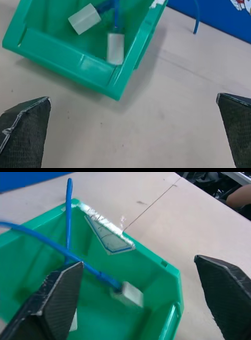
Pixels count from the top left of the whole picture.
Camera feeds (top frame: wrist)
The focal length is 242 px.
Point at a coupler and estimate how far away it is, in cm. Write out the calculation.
Position in the image: (84, 19)
Endpoints: (73, 27), (96, 11)
Span in pixels = √((96 − 73)² + (27 − 11)²) = 28 px
True span ≈ 3.1 cm
Depth = focal length × true span / span in pixels = 242 × 3.1 / 28 = 26.8 cm
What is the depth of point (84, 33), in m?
0.272
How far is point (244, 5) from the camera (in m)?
0.356
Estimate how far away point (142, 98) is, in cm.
23.2
